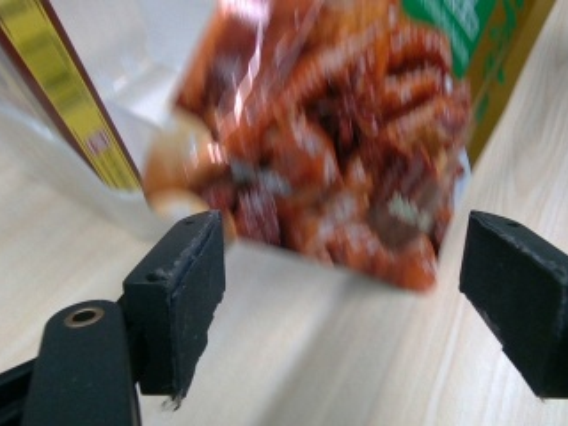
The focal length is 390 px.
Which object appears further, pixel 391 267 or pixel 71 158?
pixel 391 267

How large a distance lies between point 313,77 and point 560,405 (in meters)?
0.18

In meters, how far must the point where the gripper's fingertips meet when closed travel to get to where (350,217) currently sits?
0.05

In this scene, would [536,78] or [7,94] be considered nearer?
[7,94]

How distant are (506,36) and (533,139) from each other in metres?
0.14

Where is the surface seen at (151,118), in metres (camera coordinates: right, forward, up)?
(-0.093, 0.279, 0.068)

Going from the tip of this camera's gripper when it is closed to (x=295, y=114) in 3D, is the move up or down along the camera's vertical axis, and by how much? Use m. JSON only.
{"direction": "up", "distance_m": 0.041}

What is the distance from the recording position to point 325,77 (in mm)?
134

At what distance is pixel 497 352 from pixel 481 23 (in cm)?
14.8

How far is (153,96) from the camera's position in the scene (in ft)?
0.96

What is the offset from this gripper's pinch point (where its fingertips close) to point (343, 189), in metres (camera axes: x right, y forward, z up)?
(0.005, 0.037, 0.016)

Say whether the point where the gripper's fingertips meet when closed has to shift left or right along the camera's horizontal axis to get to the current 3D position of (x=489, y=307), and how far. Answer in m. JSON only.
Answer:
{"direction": "right", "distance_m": 0.031}

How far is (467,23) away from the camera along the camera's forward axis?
147 millimetres

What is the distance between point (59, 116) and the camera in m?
0.17

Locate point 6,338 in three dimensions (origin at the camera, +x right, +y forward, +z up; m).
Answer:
(-0.133, 0.193, -0.060)

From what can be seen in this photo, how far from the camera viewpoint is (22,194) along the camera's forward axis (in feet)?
0.80

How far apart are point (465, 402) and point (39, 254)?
230 mm

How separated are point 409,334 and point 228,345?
8.8 cm

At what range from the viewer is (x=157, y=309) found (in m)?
0.07

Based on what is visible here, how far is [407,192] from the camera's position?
0.15m

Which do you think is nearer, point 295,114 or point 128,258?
point 295,114

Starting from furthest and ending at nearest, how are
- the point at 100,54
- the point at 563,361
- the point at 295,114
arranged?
1. the point at 100,54
2. the point at 295,114
3. the point at 563,361

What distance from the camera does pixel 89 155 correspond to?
0.19 m

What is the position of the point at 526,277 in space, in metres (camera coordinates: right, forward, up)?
(0.049, 0.075, -0.013)

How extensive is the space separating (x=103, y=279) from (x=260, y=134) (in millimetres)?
130

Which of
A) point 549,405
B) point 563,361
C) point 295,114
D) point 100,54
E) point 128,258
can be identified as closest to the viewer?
point 563,361

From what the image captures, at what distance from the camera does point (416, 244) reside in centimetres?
17.1
